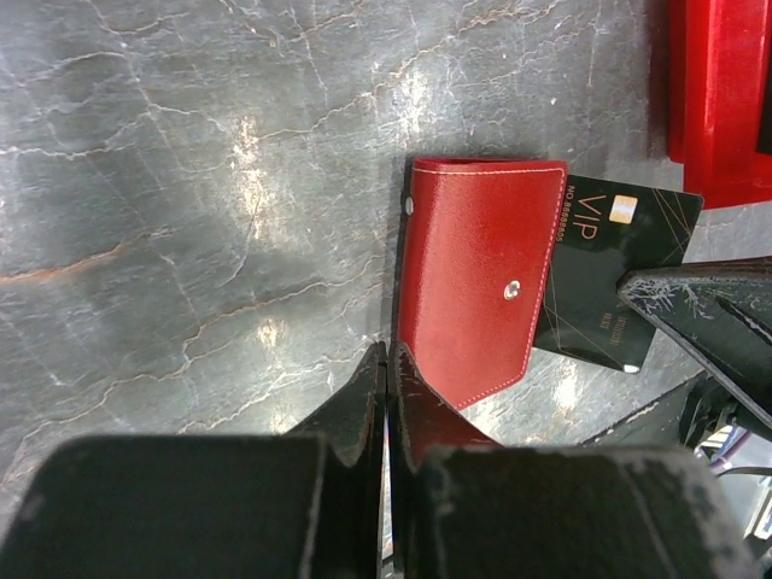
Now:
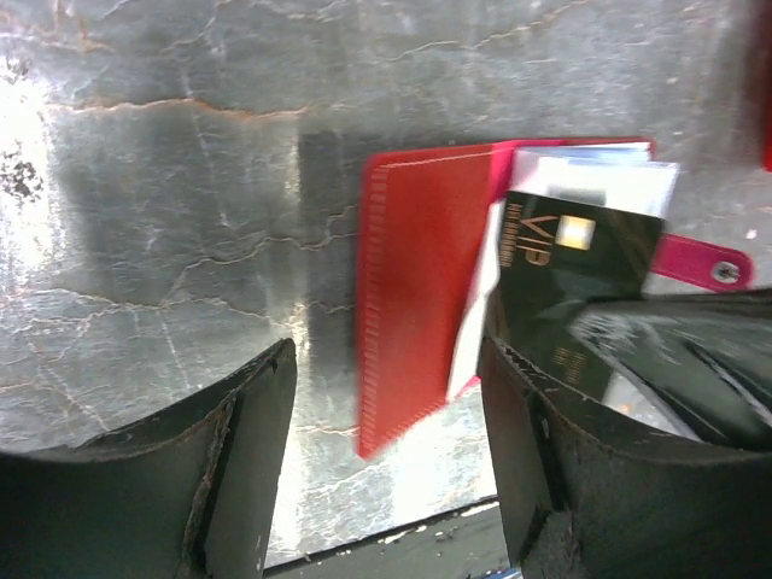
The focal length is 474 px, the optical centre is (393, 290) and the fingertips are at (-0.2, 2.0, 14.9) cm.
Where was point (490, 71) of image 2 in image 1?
[336, 148]
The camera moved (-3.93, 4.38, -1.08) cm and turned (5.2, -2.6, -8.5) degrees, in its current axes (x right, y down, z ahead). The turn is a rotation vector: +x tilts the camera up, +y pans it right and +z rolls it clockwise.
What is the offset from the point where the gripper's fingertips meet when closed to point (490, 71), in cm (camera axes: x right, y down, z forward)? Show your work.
Match in image 1: (336, 148)
Lens distortion: small
Without the rotation = (336, 148) rotated by (-5.2, 2.6, 8.5) degrees = (377, 189)
Parallax in y = 189 − 71 = 118 px
Pixels from centre = 189 − 290 = -101 px
Depth = (focal length × move down − pixels from centre × move ahead) / parallax = (474 × 4.38 − (-101) × (-1.08)) / 118 = (2076.12 − 109.08) / 118 = 1967.04 / 118 = 16.7 cm
Right of the camera = (x − centre x) × depth / focal length = (490 − 393) × 16.7 / 474 = 3.4 cm
Down from the camera = (y − centre y) × depth / focal length = (71 − 290) × 16.7 / 474 = -7.7 cm
Offset = (right, down, depth) − fingertips = (3.4, -7.7, 16.7) − (-0.2, 2.0, 14.9) = (3.6, -9.7, 1.8) cm
Is that point where the fingertips would close? no
